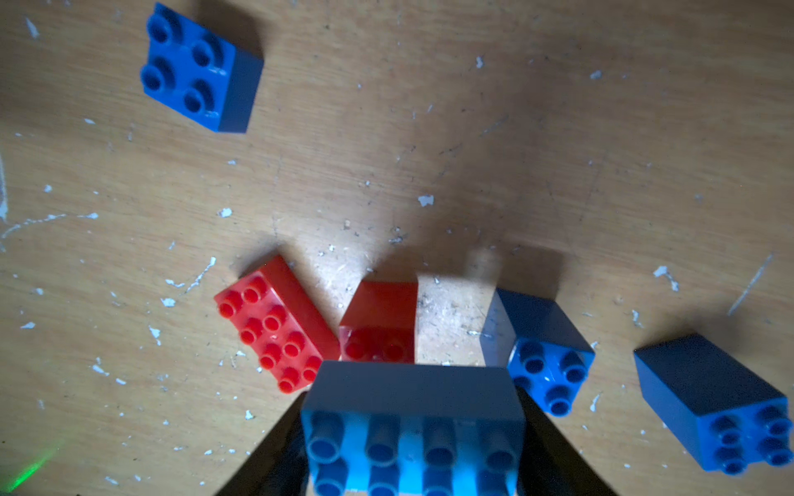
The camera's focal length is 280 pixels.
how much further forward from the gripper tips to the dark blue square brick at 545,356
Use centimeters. 1.6 centimeters.
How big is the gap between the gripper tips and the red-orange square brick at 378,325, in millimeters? The gap is 29 millimeters.
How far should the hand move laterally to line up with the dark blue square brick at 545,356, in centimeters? Approximately 5.5 centimeters right.
